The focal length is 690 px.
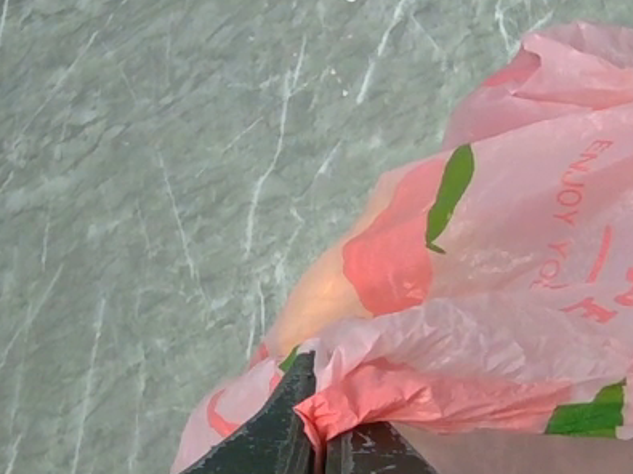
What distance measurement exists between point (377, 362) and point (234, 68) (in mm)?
330

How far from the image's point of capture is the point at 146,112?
43.7 centimetres

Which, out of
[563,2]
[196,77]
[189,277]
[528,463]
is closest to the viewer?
[528,463]

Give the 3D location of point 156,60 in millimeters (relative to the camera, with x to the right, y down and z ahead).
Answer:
(-98, -109, 445)

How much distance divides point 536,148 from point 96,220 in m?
0.297

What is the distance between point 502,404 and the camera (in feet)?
0.380

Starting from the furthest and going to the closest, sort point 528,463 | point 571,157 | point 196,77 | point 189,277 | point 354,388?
point 196,77, point 189,277, point 528,463, point 571,157, point 354,388

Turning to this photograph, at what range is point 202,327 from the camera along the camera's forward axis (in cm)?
38.1

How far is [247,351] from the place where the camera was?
0.367 metres

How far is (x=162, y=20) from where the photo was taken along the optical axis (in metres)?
0.453

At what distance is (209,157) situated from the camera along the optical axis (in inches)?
16.14

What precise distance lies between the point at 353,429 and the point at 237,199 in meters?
0.304

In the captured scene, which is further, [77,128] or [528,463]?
[77,128]

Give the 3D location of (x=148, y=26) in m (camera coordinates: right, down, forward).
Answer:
(-0.105, -0.132, 0.456)

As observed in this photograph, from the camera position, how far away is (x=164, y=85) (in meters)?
0.437

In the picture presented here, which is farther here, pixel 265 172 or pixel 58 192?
pixel 58 192

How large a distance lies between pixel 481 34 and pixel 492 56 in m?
0.015

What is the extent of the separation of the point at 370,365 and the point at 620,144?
0.118 metres

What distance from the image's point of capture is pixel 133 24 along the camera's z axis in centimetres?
46.0

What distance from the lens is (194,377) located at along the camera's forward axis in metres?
0.374

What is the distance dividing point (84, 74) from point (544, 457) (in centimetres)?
36.4

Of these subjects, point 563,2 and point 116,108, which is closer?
point 563,2

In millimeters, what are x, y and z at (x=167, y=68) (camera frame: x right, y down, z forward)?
(-91, -103, 441)
